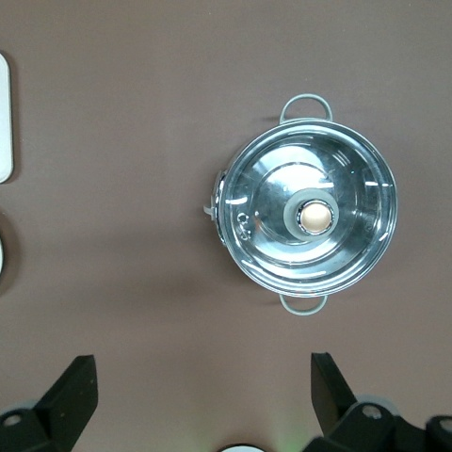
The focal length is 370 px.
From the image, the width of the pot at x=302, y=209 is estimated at 243 mm.
